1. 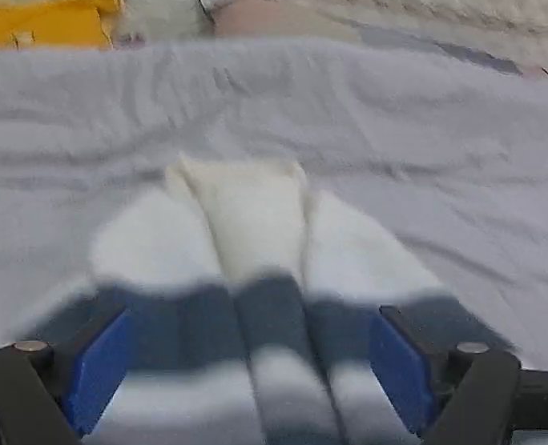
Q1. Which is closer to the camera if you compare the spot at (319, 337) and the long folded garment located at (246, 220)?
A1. spot at (319, 337)

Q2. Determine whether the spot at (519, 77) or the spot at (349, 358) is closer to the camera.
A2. spot at (349, 358)

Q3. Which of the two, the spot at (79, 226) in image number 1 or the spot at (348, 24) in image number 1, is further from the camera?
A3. spot at (348, 24) in image number 1

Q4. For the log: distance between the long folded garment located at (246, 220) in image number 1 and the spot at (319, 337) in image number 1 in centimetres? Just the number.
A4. 15.2

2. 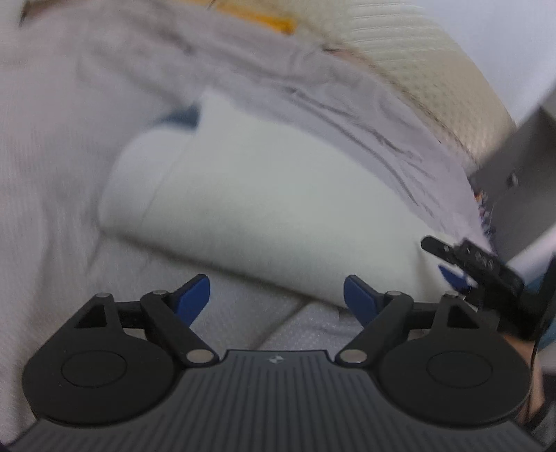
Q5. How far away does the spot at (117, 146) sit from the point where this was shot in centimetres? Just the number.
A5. 23.7

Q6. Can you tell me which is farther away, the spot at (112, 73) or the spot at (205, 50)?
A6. spot at (205, 50)

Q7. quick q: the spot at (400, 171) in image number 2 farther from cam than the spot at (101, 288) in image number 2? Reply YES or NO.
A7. YES.

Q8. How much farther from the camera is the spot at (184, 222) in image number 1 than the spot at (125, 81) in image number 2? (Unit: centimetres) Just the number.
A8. 24.5

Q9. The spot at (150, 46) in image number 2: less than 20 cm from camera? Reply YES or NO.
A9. NO.

